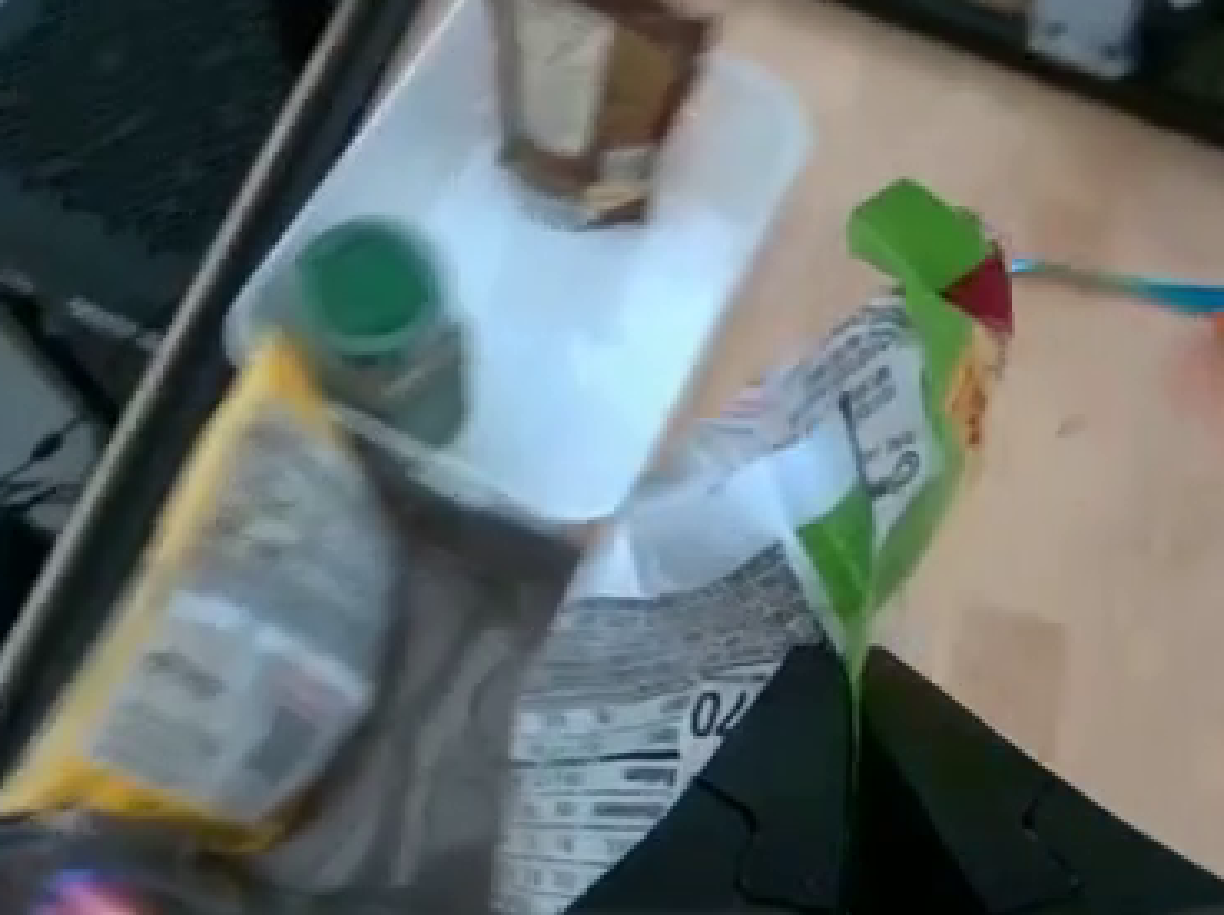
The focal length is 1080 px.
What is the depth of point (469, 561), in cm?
39.5
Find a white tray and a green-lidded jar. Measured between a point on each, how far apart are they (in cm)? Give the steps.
White tray: pixel (592, 306), depth ≈ 44.7 cm
Green-lidded jar: pixel (376, 323), depth ≈ 30.9 cm
Difference across the image ≈ 5.3 cm
Depth difference = 44.7 - 30.9 = 13.8 cm
Straight-line distance = √(difference across the image² + depth difference²) = √(5.3² + 13.8²) = 14.8 cm
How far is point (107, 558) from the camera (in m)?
0.36
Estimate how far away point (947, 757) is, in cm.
7.8
